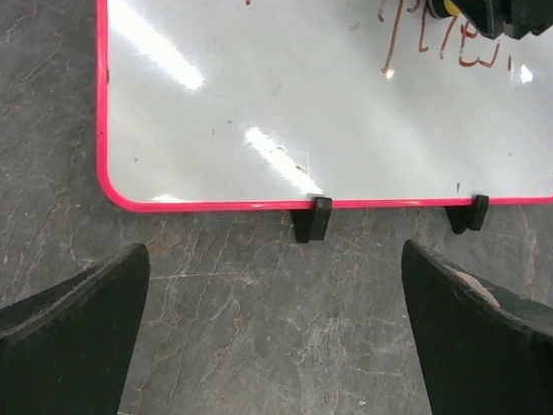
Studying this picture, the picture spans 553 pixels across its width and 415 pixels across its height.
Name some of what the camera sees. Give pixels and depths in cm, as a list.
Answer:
- board [329, 106]: 29.3 cm

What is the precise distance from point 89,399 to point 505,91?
1.213ft

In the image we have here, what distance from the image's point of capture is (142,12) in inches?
9.25

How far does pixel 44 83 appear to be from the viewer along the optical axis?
0.31m

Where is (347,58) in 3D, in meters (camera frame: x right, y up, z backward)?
(0.048, 0.100, -0.290)

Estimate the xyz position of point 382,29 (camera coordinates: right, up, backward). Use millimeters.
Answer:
(73, 122, -296)

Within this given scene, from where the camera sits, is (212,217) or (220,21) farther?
(212,217)

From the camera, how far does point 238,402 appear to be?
0.26 metres

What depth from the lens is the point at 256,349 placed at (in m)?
0.28

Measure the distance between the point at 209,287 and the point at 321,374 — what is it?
9.2 cm

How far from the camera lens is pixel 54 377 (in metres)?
0.09

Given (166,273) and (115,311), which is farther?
(166,273)

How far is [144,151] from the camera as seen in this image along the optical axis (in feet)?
0.83

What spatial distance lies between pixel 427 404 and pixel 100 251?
240 mm

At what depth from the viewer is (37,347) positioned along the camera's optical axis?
80 millimetres

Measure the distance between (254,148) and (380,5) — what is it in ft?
0.43

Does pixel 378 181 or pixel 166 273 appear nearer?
pixel 166 273

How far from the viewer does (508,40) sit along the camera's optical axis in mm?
342
